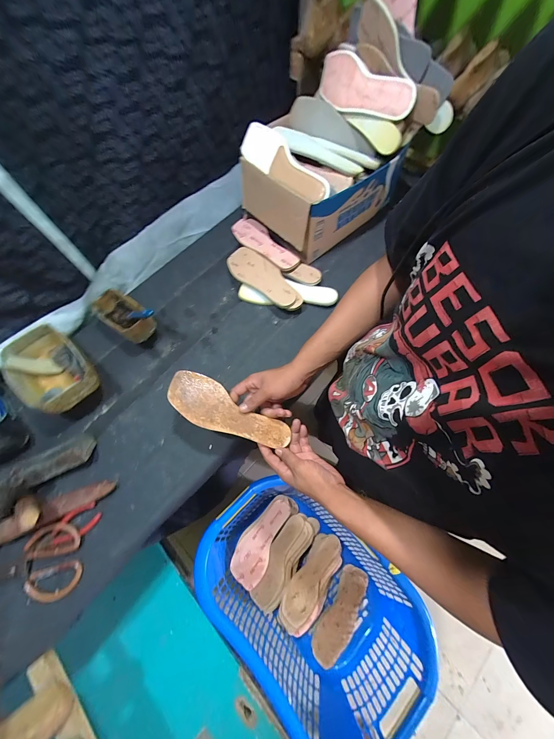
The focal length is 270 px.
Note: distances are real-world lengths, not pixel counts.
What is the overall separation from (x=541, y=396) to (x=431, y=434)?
9.3 cm

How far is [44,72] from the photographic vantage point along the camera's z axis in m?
0.470

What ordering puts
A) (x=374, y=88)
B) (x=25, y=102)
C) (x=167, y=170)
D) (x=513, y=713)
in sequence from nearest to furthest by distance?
1. (x=25, y=102)
2. (x=374, y=88)
3. (x=167, y=170)
4. (x=513, y=713)

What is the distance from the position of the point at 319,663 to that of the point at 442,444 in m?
0.931

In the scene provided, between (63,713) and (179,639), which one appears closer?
(63,713)

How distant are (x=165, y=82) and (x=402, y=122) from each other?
0.541 m

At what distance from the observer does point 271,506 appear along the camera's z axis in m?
0.852

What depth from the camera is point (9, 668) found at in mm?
428

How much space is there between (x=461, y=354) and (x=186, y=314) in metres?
0.630

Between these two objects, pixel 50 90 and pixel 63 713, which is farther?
pixel 50 90

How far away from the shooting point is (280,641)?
2.498ft

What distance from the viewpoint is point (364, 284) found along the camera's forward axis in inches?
17.80

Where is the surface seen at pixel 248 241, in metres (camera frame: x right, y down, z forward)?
(-0.077, -0.350, 0.733)

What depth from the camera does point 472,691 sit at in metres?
1.042

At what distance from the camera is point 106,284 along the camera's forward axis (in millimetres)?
806

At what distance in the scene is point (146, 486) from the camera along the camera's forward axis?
51.9 cm

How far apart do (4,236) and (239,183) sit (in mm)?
707

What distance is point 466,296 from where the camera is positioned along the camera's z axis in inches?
8.26

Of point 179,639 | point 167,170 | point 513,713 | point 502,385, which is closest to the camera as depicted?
point 502,385

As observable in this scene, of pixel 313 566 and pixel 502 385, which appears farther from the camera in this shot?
pixel 313 566

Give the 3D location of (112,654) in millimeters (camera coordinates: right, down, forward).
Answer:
(-382, 662, 624)

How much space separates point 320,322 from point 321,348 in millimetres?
203

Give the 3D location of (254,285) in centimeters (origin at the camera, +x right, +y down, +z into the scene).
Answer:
(-5.7, -21.1, 67.2)
